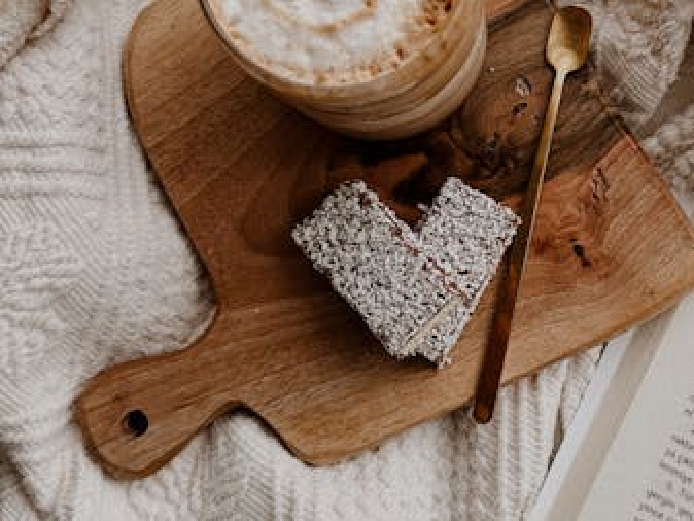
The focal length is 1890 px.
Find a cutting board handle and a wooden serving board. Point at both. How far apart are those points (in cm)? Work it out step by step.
Cutting board handle: at (155, 406), depth ≈ 65.0 cm
Wooden serving board: at (299, 165), depth ≈ 65.4 cm
Offset across the image ≈ 9.6 cm
Depth offset = 65.4 - 65.0 = 0.4 cm
Distance = √(offset across the image² + depth offset²) = √(9.6² + 0.4²) = 9.6 cm
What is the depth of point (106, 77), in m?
0.66
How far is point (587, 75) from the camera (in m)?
0.66
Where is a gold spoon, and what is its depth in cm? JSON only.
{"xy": [563, 64], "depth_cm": 65.6}
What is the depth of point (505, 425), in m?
0.66
